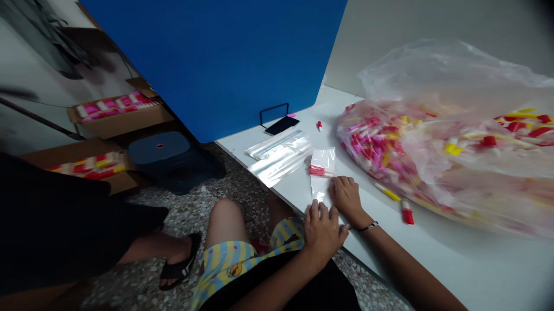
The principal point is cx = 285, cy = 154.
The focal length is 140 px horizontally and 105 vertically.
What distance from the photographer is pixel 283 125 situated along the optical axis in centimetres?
57.4

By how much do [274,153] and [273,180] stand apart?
0.119 meters

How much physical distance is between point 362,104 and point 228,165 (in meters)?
1.060

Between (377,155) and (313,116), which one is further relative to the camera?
(313,116)

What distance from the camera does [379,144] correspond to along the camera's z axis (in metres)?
0.386

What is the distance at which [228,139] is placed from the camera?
505 mm

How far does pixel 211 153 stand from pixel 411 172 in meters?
1.293

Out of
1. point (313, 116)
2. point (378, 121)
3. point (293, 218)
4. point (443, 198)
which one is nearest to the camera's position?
point (443, 198)

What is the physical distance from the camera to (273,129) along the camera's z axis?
0.556 meters

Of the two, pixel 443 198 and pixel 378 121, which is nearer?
pixel 443 198

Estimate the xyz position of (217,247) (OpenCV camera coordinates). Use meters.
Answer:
(-0.177, 0.320, 0.353)

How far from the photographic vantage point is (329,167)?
1.393 ft

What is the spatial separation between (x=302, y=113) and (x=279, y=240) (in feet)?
2.243

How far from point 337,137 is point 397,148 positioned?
222mm

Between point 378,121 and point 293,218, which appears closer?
point 378,121

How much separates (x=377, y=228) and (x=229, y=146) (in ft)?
1.676

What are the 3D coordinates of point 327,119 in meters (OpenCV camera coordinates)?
(0.198, -0.221, 0.644)

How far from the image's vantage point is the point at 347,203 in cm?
33.4

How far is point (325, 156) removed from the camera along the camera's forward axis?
437 millimetres

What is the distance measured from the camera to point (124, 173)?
76.9 centimetres

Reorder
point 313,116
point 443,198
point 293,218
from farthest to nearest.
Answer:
1. point 313,116
2. point 293,218
3. point 443,198

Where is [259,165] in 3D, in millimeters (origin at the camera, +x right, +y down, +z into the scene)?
(-77, 41, 399)

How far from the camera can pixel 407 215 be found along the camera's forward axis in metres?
0.352
